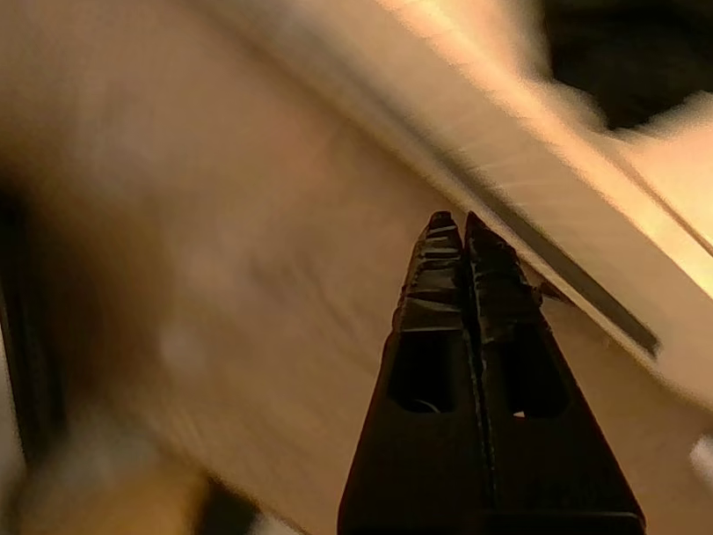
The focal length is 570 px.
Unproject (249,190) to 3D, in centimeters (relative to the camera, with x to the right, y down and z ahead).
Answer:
(-13.3, -9.7, 72.7)

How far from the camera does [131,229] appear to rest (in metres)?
0.716

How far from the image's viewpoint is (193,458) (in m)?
0.730

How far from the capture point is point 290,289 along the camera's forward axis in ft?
2.406

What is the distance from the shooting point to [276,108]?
28.75 inches

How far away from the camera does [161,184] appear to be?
0.723m

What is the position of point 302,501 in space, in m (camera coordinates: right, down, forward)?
(-0.069, 0.306, 0.747)

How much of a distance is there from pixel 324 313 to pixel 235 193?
0.622 ft

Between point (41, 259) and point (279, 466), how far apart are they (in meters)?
0.384

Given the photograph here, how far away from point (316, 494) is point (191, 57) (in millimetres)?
582

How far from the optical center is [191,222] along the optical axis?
0.725 m

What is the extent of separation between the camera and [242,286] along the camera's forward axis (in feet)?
2.389

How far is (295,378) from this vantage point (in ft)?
2.424

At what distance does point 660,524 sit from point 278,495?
20.68 inches
